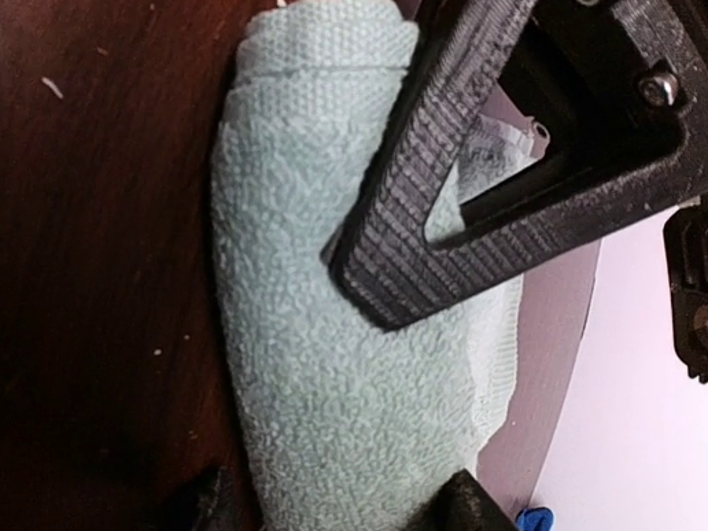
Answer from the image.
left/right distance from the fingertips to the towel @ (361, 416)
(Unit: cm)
Right: 0.4cm
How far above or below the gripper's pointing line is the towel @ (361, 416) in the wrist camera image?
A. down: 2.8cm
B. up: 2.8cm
B. up: 2.8cm
